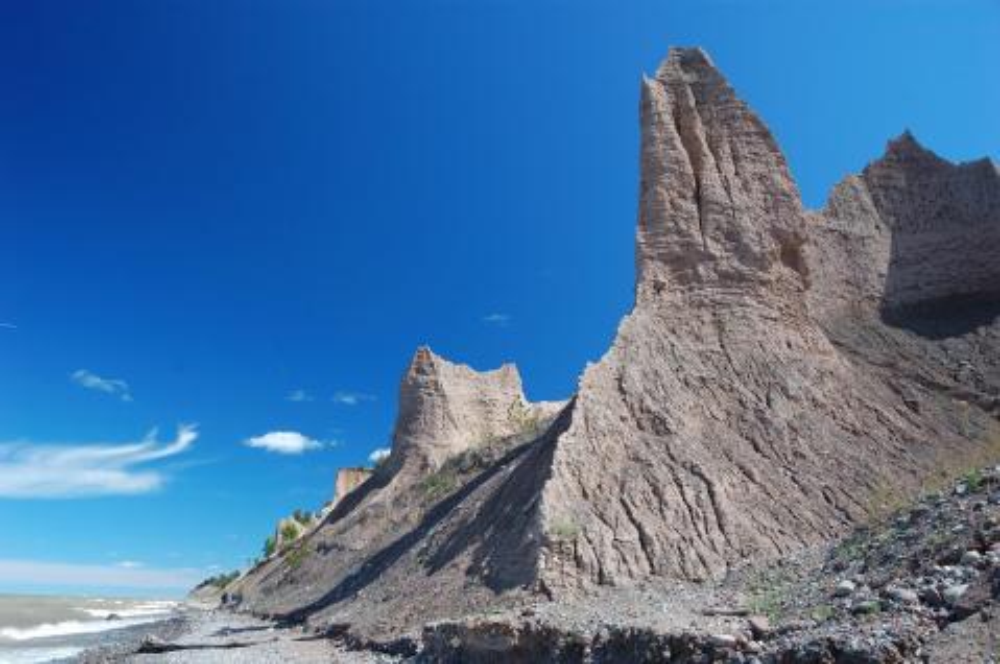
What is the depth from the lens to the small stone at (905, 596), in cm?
968.0
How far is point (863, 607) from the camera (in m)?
9.98
